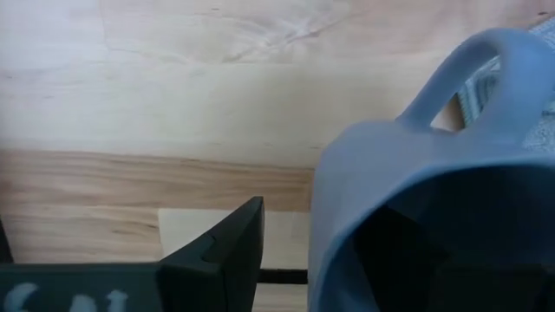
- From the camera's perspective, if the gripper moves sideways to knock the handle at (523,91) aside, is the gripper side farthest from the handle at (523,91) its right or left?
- Left
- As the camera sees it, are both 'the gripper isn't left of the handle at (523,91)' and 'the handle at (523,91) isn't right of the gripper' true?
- No
